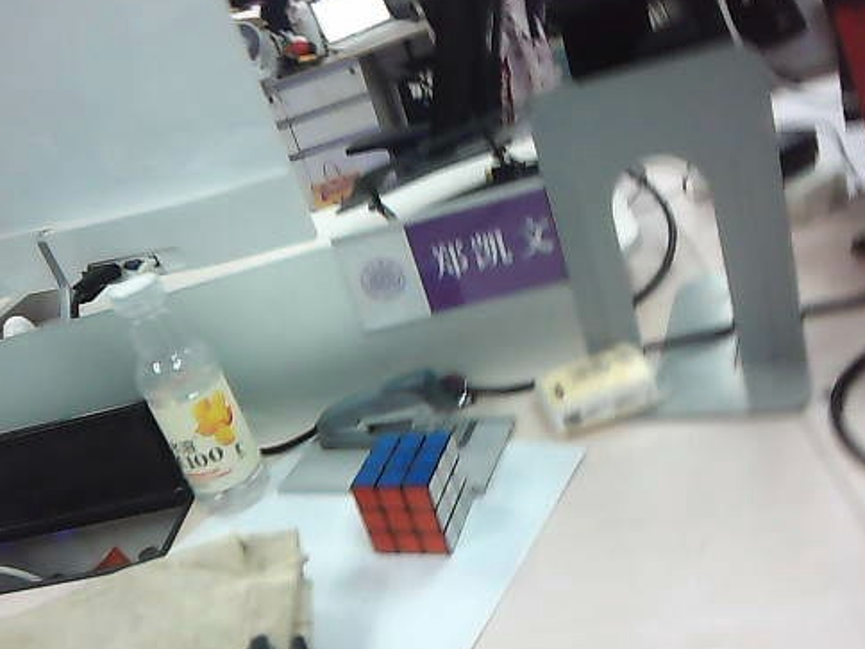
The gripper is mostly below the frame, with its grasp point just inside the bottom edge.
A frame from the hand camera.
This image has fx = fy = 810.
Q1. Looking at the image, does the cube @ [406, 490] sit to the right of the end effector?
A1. Yes

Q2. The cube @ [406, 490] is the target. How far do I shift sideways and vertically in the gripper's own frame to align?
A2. 3.7 cm right / 28.4 cm down

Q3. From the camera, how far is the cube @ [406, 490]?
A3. About 52.9 cm

